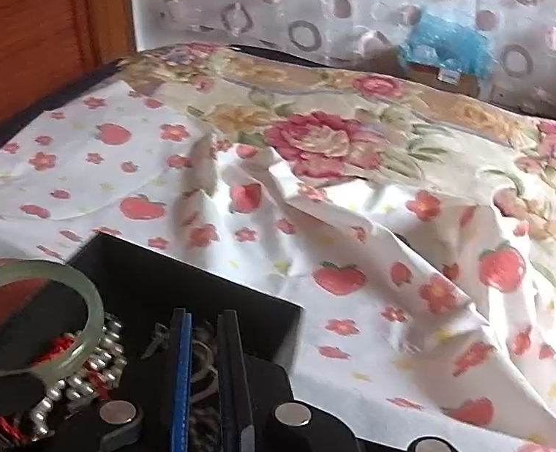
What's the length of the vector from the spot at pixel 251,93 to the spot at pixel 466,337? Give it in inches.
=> 33.9 in
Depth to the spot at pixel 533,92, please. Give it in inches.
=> 63.2 in
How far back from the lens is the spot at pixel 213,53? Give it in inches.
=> 50.0 in
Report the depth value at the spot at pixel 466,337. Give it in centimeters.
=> 48.5 cm
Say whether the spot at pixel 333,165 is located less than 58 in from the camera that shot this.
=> yes
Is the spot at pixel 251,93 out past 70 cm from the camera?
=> yes
